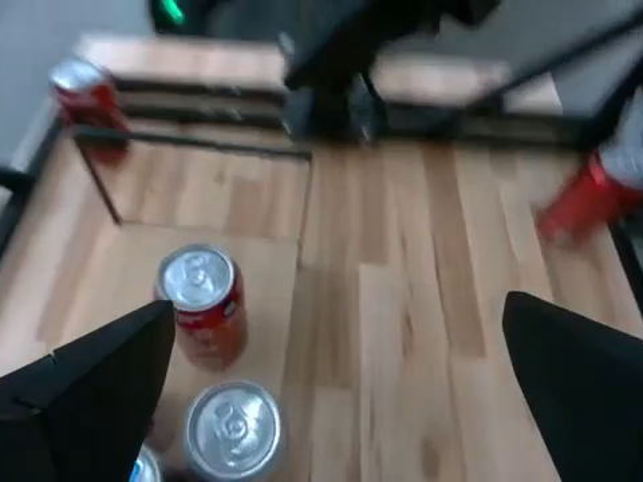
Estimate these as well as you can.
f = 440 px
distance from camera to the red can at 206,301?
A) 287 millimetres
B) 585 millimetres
A
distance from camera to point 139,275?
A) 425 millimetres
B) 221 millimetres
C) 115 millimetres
A
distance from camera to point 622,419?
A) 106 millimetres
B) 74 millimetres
B
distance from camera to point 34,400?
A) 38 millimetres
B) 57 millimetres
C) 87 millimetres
B
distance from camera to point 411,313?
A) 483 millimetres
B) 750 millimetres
A
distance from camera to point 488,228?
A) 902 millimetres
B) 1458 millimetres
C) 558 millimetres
C
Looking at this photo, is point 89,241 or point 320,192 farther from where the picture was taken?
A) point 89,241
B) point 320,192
B
